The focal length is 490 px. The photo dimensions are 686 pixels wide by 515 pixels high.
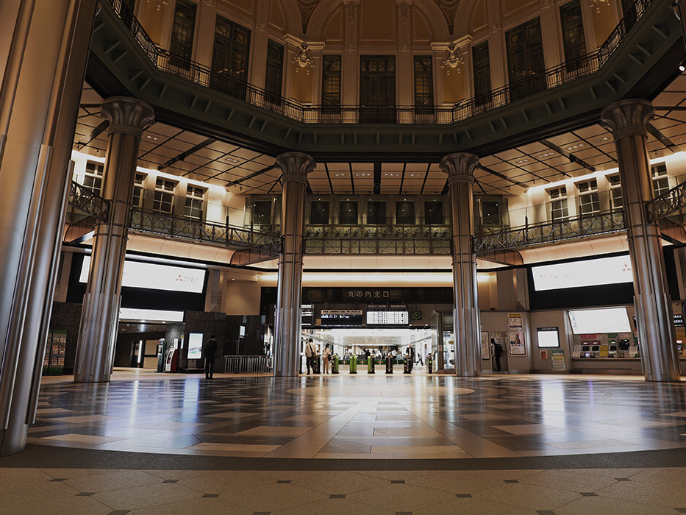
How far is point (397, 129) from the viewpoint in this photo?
20.4m

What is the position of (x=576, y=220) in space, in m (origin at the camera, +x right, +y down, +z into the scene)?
(10.36, -1.64, 20.84)

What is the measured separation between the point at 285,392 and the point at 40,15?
8473mm

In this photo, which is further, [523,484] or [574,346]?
[574,346]

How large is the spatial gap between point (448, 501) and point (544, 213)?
2172 centimetres

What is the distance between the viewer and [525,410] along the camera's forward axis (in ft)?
22.4

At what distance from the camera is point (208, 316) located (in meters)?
24.3

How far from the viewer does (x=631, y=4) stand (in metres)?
16.4

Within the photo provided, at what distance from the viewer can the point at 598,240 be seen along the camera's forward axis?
22.5m

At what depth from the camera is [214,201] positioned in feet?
88.3

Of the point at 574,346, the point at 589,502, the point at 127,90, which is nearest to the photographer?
the point at 589,502

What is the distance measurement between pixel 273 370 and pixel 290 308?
2446mm

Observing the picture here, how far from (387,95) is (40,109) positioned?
780 inches

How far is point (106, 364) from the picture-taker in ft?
49.5

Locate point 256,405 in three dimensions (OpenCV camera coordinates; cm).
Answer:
(-136, 239, 798)

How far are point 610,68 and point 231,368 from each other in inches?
821

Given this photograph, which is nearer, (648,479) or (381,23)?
(648,479)

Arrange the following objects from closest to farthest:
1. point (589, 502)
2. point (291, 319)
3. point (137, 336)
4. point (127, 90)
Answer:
point (589, 502)
point (127, 90)
point (291, 319)
point (137, 336)

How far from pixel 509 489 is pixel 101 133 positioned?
22.3 metres

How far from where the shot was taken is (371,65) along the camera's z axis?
2284 cm

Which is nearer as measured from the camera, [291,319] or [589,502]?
[589,502]

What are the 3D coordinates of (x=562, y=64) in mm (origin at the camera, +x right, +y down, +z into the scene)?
(8745, -7648, 18681)

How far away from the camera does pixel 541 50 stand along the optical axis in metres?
19.7
